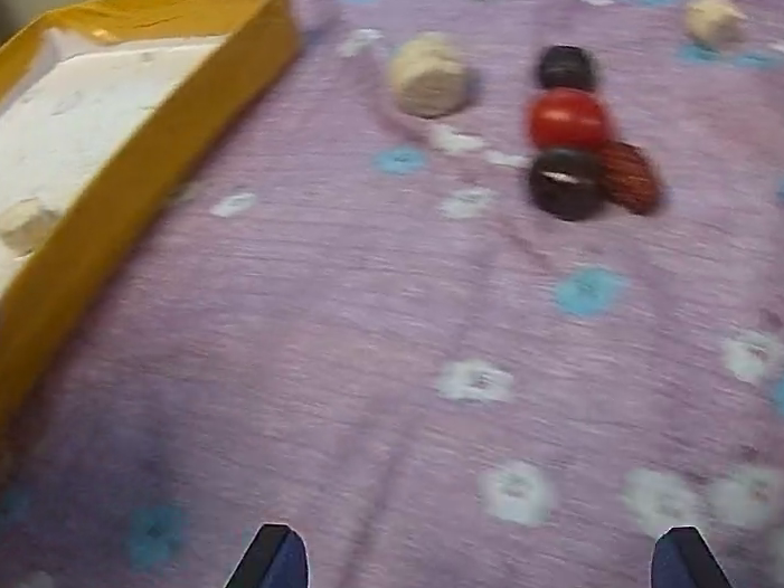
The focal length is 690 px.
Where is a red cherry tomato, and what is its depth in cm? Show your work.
Location: (566, 120)
Edges: (529, 117), (609, 119)
Apparent span = sqrt((609 - 529)**2 + (119 - 117)**2) = 80 px
Real span ~ 2.9 cm
Depth = focal length * real span / apparent span = 690 * 2.9 / 80 = 25.0 cm
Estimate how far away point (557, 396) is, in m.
0.194
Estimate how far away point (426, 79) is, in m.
0.264
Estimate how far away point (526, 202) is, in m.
0.240
